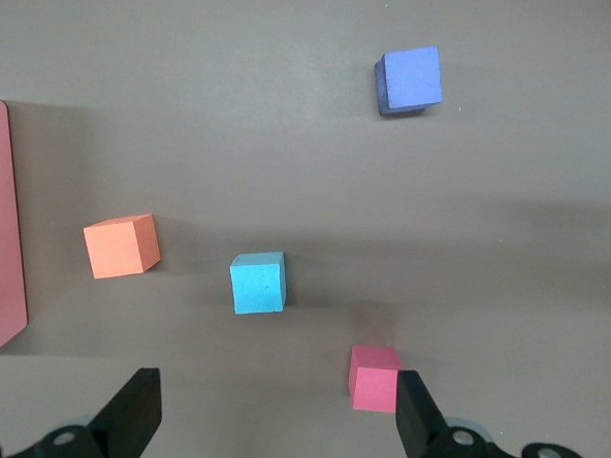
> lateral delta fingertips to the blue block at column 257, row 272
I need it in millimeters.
Left 46 mm.
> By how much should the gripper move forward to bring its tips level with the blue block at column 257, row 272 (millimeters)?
303 mm.
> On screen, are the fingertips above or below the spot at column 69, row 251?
Below.
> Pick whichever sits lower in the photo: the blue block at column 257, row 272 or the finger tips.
The finger tips.
